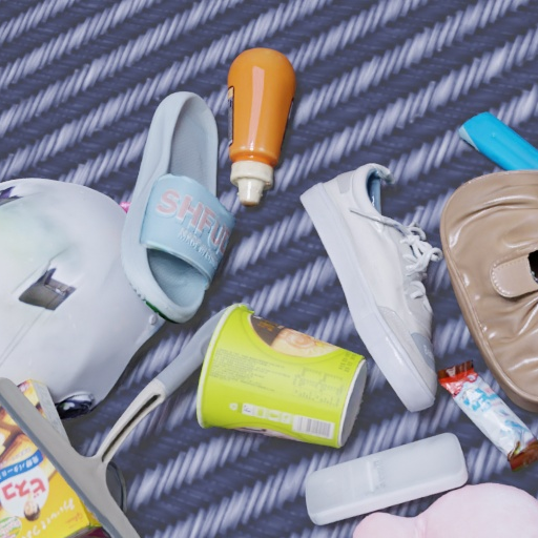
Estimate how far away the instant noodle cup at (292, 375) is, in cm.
82.1
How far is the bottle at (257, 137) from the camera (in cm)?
92.7
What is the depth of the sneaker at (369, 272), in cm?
82.7
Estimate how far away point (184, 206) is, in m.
0.856
